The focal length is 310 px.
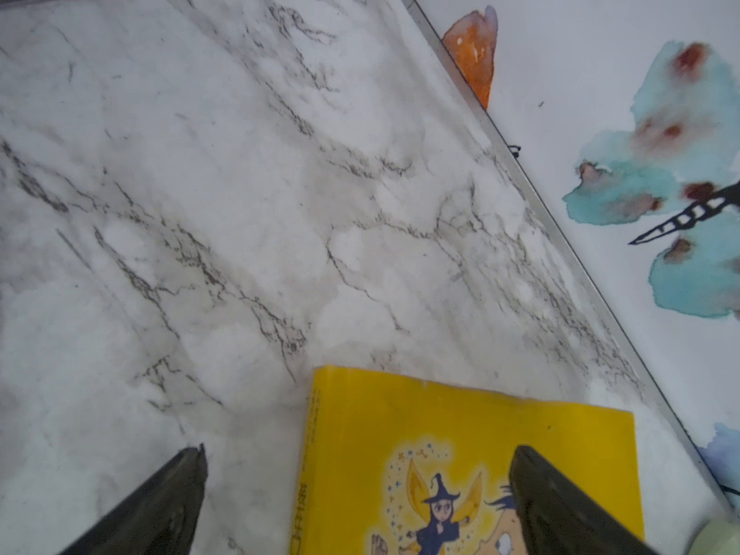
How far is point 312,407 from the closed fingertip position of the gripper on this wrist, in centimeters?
2.8

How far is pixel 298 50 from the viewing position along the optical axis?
16.0cm

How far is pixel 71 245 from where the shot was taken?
4.04 inches

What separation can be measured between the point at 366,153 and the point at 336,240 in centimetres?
5.0

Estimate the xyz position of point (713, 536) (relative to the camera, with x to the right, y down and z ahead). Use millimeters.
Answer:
(199, 141, 192)

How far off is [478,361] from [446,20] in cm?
18.3

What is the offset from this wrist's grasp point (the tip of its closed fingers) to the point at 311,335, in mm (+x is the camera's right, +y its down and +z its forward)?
(-19, -28, 36)

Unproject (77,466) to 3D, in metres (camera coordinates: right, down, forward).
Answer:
(-0.092, 0.056, 0.091)

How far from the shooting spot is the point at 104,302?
103mm

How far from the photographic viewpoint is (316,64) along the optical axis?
0.163 metres

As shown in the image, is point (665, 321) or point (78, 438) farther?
point (665, 321)

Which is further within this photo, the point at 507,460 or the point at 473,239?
the point at 473,239

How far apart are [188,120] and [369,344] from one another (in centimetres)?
12.0

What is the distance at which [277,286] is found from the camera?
0.129 metres

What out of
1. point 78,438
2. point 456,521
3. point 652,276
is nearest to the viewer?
point 78,438

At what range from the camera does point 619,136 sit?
17.4 cm

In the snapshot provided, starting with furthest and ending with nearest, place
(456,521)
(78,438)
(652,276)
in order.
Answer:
1. (652,276)
2. (456,521)
3. (78,438)

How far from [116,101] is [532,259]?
0.746ft

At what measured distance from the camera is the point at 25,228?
0.098 m

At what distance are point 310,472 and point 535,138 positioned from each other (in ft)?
0.653

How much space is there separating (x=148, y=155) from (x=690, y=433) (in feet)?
1.157

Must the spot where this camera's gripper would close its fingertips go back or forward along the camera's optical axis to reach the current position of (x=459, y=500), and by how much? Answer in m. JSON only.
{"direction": "forward", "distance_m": 0.028}

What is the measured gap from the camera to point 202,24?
0.462 ft

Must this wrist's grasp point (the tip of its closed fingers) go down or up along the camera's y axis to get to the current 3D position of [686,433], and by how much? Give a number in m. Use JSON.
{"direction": "down", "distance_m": 0.049}

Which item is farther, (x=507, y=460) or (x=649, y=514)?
(x=649, y=514)

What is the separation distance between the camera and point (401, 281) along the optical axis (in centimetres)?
15.5

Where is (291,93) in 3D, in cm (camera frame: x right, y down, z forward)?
(-3.9, -8.5, 15.3)
